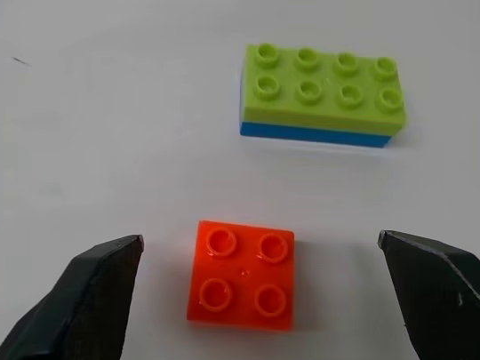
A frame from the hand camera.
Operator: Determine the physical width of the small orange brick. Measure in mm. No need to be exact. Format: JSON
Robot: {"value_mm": 29}
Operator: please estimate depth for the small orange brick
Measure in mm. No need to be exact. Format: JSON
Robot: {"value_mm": 97}
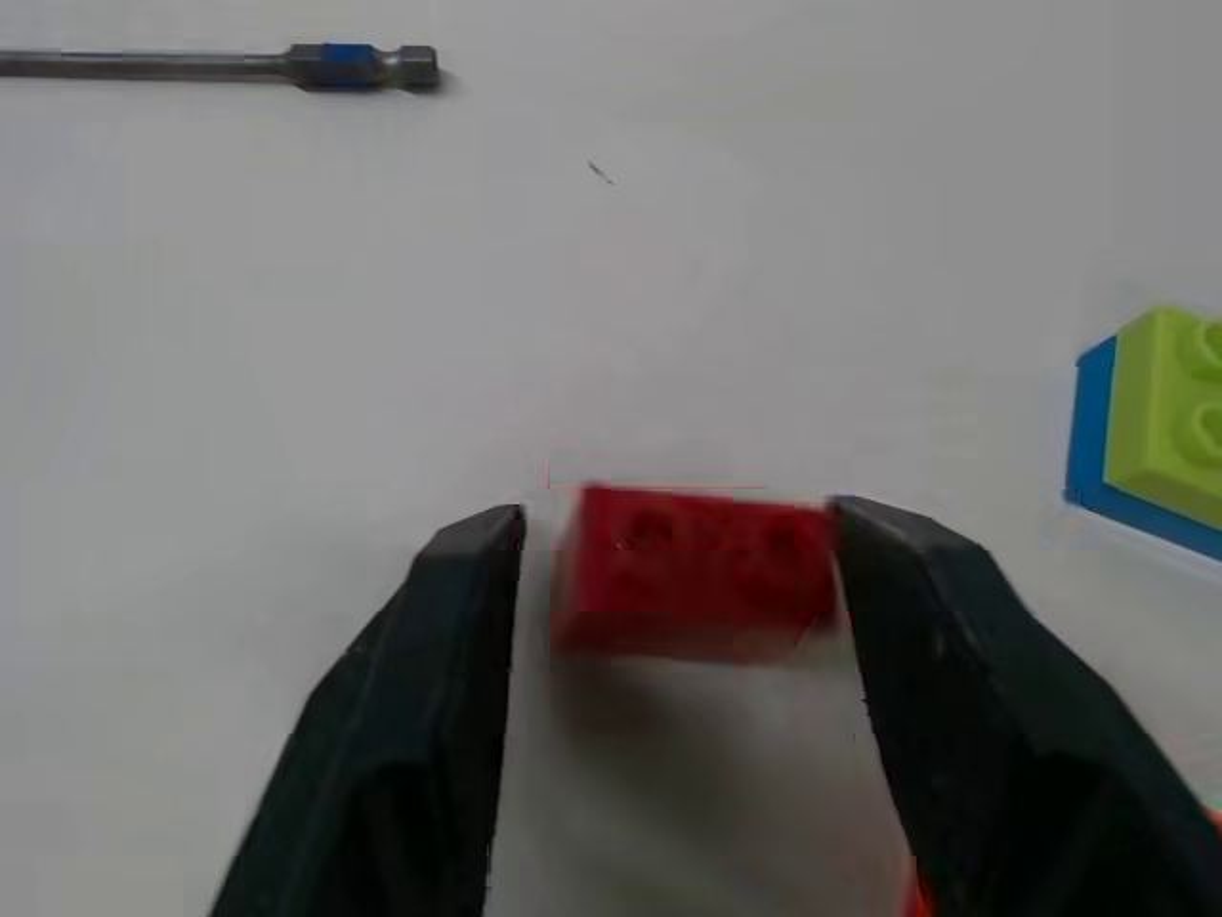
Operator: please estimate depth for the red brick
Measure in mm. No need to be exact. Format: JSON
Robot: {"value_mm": 94}
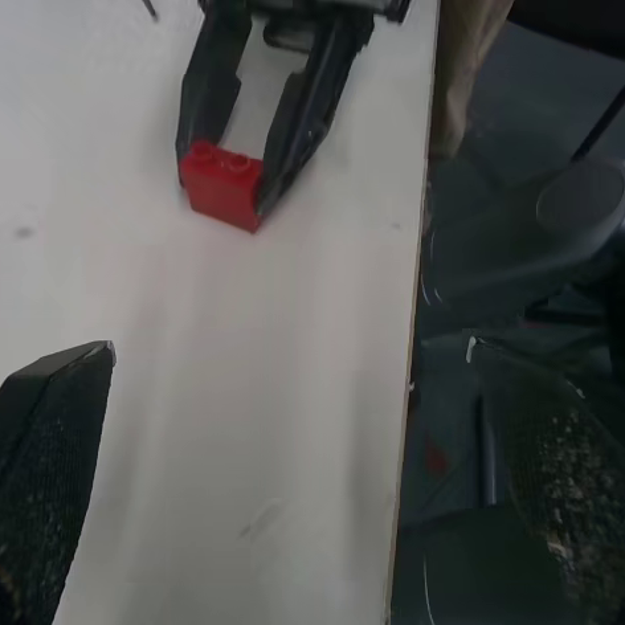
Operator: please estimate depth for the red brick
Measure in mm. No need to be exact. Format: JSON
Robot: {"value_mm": 212}
